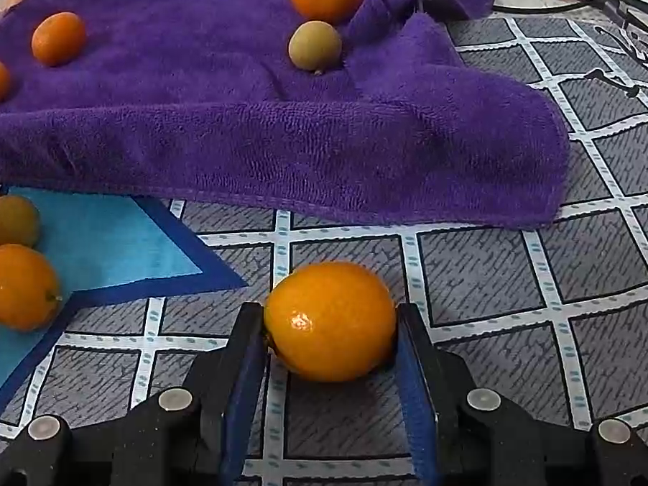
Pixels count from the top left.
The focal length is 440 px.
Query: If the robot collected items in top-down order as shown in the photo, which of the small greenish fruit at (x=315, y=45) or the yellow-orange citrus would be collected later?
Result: The yellow-orange citrus.
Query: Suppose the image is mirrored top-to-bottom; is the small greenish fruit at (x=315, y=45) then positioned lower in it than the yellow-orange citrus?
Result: Yes.
